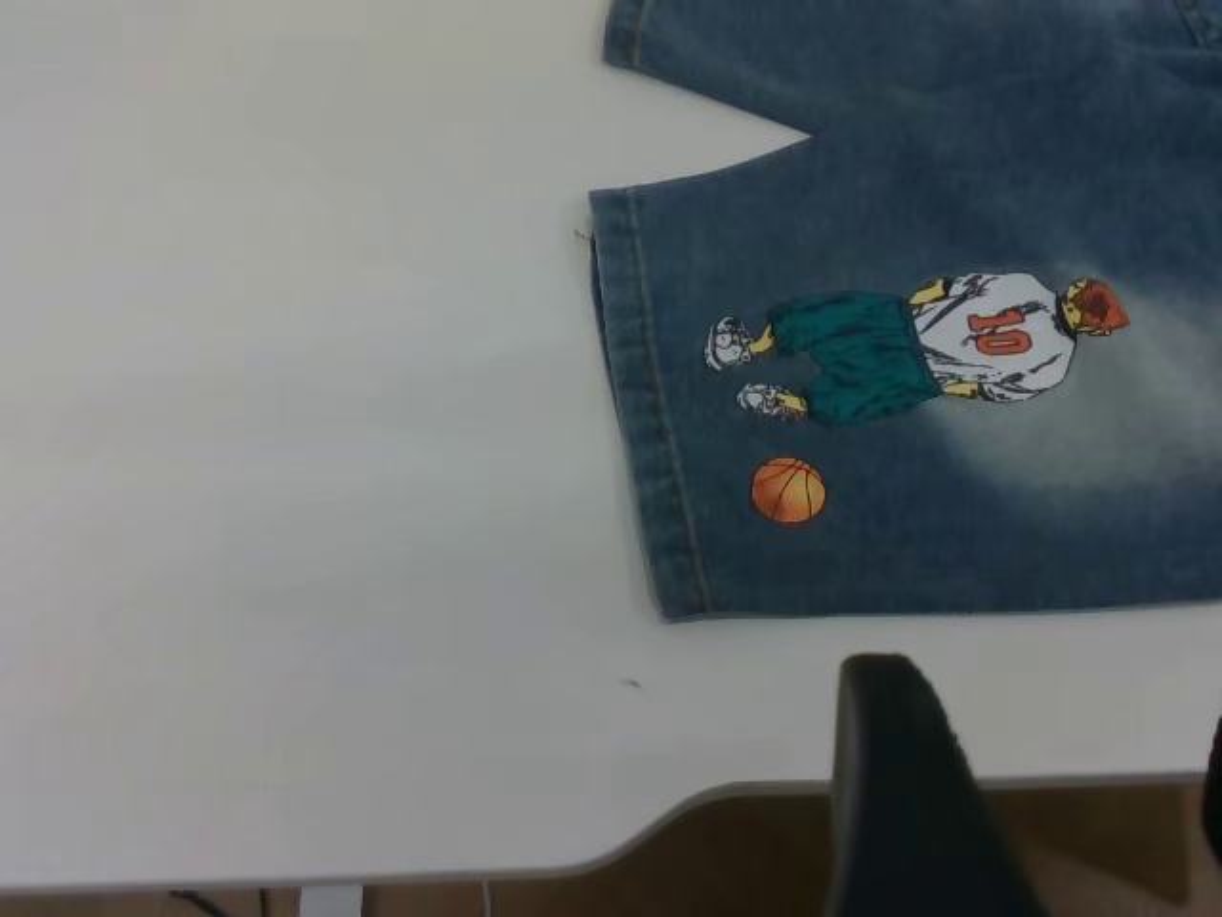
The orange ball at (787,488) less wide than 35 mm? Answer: yes
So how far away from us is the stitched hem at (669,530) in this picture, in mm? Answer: 400
